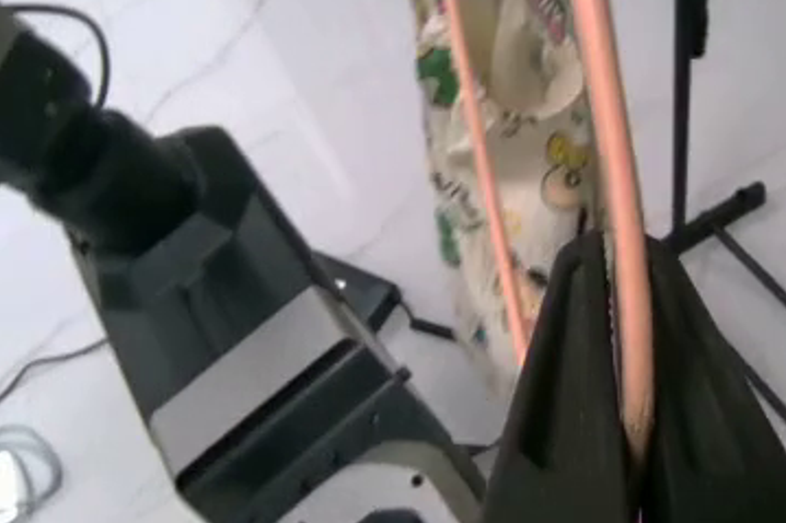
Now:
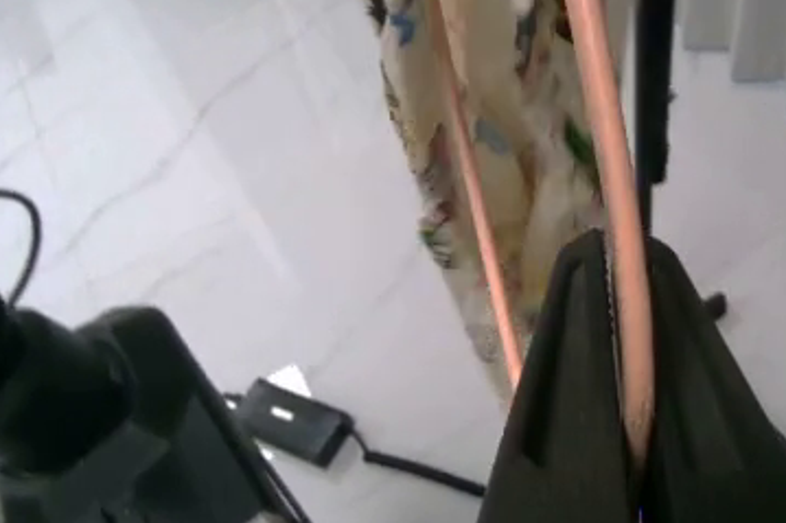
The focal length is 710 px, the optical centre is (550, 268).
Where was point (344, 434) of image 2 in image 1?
[393, 303]
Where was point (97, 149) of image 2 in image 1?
[161, 39]
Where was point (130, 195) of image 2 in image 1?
[193, 82]
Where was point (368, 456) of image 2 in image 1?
[415, 323]
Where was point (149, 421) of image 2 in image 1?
[216, 214]
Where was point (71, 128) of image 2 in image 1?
[136, 18]
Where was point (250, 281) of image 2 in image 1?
[306, 163]
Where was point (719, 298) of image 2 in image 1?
[758, 187]
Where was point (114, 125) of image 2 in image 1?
[177, 16]
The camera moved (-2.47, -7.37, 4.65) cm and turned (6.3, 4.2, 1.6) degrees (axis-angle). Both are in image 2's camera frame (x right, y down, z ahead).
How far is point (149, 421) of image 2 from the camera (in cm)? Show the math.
In image 1: (216, 214)
Lens distortion: small
Without the rotation = (216, 214) rotated by (-6.3, -4.2, -1.6) degrees = (150, 302)
Parallax in y = 302 − 421 = -119 px
Pixels from centre = 302 − 268 = 34 px
Depth = (focal length × move down − pixels from centre × move ahead) ÷ parallax = (710 × (-7.37) − 34 × 4.65) ÷ (-119) = (-5232.7 − 158.1) ÷ (-119) = -5390.8 ÷ (-119) = 45.3 cm
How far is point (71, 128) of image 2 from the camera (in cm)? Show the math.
In image 1: (136, 18)
Lens distortion: too large to triangulate
Estimated depth ≈ 190.9 cm
